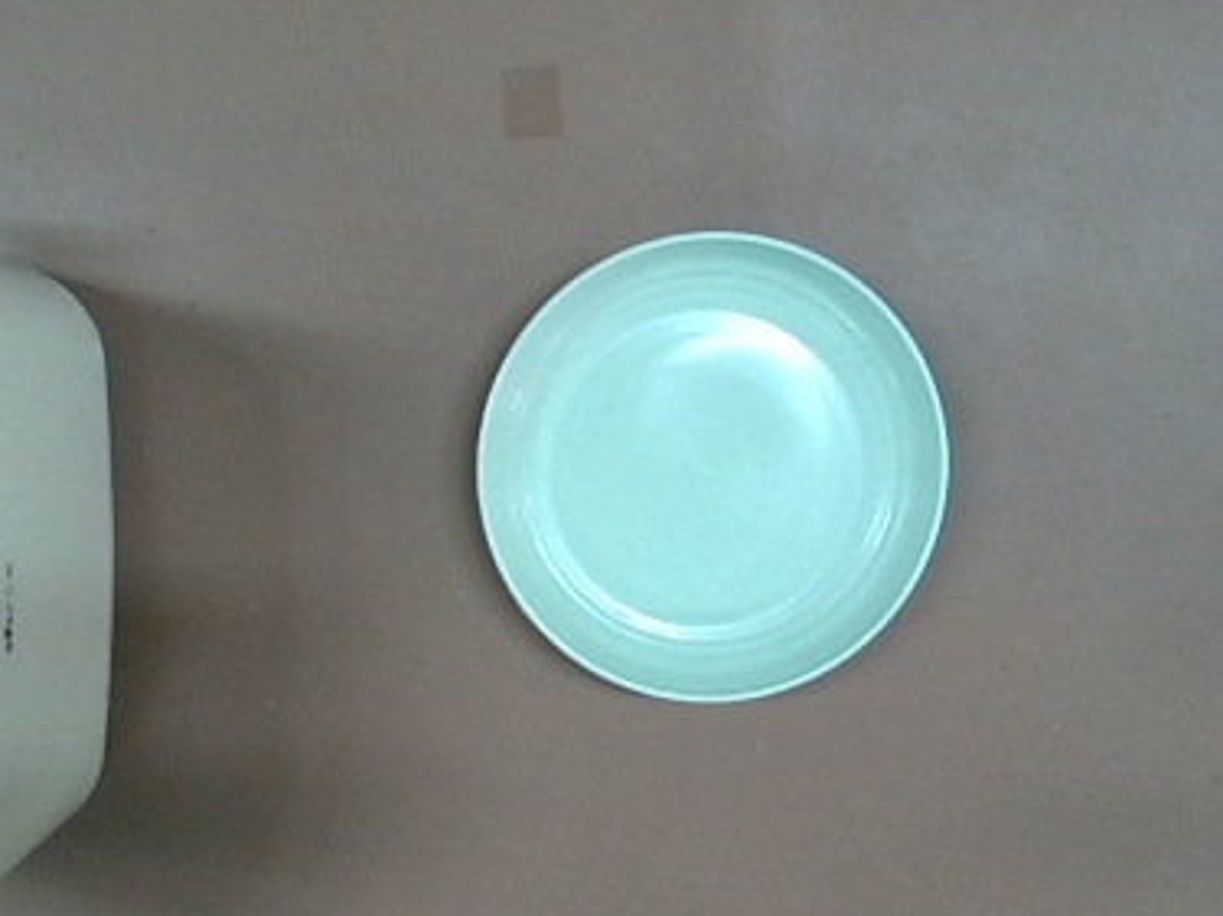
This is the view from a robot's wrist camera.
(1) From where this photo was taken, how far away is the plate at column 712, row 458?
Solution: around 0.547 m
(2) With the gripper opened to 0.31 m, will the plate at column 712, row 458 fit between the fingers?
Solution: yes
